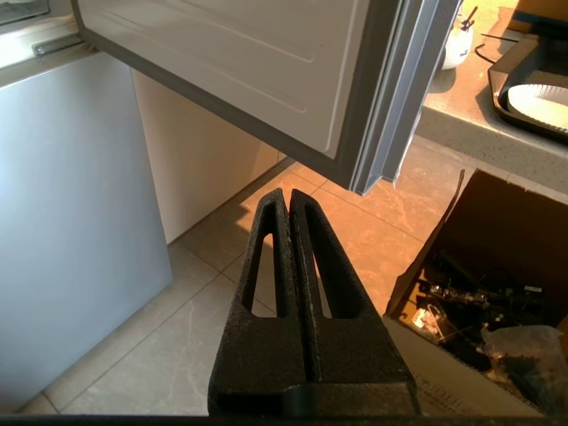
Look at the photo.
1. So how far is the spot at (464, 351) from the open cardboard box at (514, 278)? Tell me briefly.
Looks like 23.2 centimeters.
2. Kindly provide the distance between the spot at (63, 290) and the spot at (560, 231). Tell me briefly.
My estimate is 112.5 centimeters.
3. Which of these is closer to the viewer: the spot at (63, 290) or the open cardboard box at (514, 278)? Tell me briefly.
The spot at (63, 290) is closer to the camera.
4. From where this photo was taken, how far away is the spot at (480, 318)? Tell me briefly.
Somewhere near 96.6 centimeters.
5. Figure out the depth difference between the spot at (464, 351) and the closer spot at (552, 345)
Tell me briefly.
The gap is 27.9 centimeters.
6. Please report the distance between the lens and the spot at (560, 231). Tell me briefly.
I'd estimate 90.0 centimeters.
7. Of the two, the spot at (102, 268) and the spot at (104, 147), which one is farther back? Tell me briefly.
The spot at (102, 268) lies farther out.
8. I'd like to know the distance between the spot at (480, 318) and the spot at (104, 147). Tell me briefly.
Close to 95.1 centimeters.
